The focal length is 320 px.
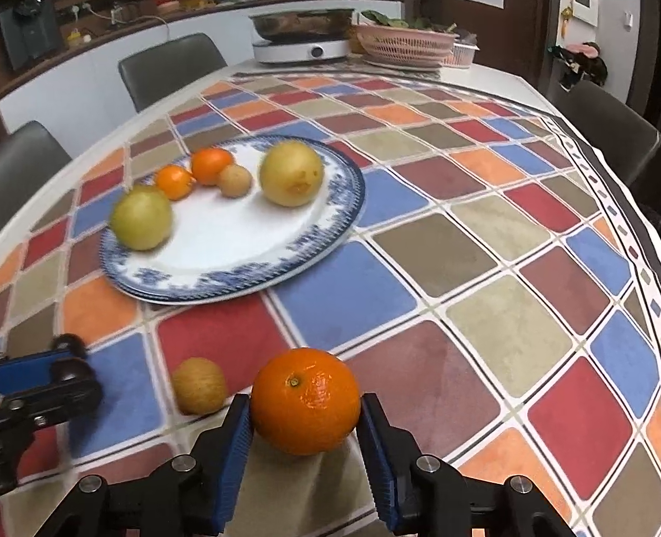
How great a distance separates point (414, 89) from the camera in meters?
0.502

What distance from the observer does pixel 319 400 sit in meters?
0.094

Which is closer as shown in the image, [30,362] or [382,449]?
[382,449]

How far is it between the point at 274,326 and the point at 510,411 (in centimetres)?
13.4

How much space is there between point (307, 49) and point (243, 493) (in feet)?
2.575

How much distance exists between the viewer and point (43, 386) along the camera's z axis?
0.093 m

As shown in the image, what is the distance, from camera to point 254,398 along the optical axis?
0.102 m

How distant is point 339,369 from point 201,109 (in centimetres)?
51.8

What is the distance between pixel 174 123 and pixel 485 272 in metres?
0.479

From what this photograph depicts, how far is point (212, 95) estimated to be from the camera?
1.749 ft

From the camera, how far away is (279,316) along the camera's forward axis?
0.177 m

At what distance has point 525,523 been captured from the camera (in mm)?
46

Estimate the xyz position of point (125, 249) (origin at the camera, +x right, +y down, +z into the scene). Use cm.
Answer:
(-15.3, -1.9, 21.1)

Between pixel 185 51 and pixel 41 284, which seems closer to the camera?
pixel 41 284

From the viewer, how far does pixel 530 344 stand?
0.527 ft

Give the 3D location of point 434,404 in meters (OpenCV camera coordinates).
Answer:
(0.051, 0.063, 0.140)

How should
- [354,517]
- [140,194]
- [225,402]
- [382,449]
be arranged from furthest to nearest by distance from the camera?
[140,194] > [225,402] > [354,517] > [382,449]

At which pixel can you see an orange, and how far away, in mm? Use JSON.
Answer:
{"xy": [306, 400], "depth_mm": 94}
